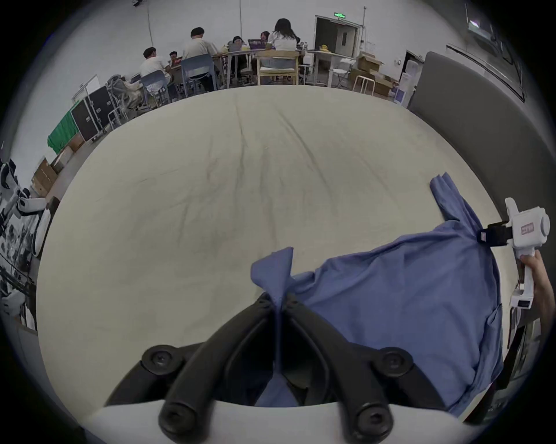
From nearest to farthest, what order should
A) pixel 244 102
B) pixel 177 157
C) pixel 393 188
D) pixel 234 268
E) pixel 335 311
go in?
pixel 335 311, pixel 234 268, pixel 393 188, pixel 177 157, pixel 244 102

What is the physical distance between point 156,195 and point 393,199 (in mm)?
441

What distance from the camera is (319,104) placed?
48.7 cm

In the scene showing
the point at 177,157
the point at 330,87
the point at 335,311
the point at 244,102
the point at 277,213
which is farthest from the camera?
the point at 330,87

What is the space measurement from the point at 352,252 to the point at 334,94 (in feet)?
2.559

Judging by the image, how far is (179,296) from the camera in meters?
0.168

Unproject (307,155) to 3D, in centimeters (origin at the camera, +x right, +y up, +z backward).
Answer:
(5.8, 13.3, -30.5)

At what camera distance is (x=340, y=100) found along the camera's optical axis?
54.8 centimetres

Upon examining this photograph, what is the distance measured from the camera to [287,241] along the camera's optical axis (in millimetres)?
211

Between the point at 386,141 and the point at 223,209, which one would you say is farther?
the point at 386,141

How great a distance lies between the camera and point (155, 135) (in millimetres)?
401

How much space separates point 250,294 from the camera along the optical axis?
6.88 inches

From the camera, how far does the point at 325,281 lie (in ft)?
0.559

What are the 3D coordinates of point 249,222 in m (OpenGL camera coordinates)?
(-0.039, 0.001, -0.224)

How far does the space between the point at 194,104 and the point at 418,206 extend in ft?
2.841

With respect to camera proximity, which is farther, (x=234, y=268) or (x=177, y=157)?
(x=177, y=157)

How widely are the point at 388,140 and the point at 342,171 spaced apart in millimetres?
266

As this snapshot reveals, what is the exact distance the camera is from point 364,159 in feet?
1.011

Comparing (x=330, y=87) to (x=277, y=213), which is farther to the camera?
(x=330, y=87)

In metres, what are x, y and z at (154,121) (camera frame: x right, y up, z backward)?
(-0.531, 0.437, -0.487)

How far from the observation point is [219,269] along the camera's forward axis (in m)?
0.190

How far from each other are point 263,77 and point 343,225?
2.827m

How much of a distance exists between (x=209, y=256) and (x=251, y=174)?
0.509 feet
